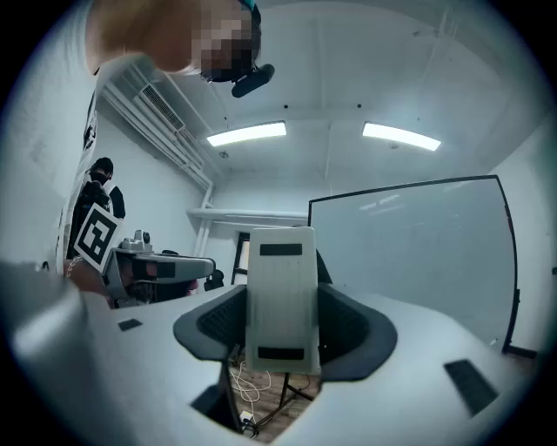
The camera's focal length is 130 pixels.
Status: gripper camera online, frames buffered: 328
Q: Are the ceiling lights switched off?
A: No, the ceiling lights are on.
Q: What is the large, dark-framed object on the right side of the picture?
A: It is a whiteboard.
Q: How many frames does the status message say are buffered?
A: The status message says 328 frames are buffered.
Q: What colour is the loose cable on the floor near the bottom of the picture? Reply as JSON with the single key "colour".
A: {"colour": "white"}
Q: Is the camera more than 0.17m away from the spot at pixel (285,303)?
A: no
